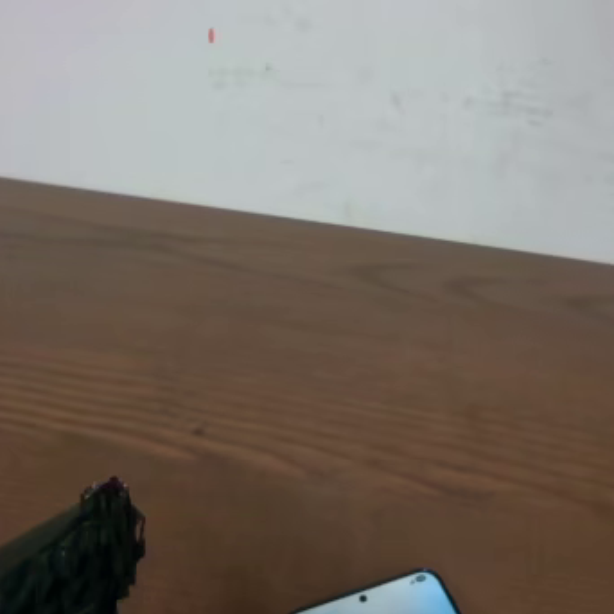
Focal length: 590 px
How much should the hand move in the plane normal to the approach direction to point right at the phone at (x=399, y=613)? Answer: right: 7 mm, down: 149 mm
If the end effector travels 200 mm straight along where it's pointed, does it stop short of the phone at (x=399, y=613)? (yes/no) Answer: no
